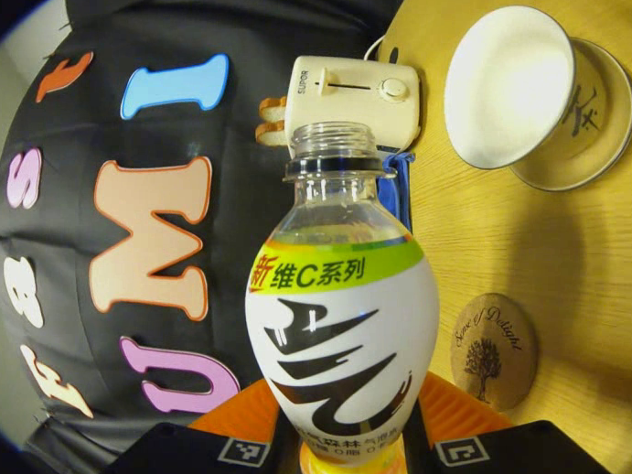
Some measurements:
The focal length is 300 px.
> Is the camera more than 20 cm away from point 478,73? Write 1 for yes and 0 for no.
0
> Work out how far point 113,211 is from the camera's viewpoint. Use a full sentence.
Point 113,211 sits 56.6 cm from the camera.
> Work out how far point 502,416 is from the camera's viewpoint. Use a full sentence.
In this image, the depth of point 502,416 is roughly 6.7 cm.
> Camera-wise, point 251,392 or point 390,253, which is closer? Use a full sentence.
Looking at point 251,392 and point 390,253, what sits nearer the lens is point 390,253.
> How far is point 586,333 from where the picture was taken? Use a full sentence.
Point 586,333 is at a depth of 8.8 cm.
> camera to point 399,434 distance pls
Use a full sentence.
The z-distance from the camera to point 399,434 is 8.1 cm.
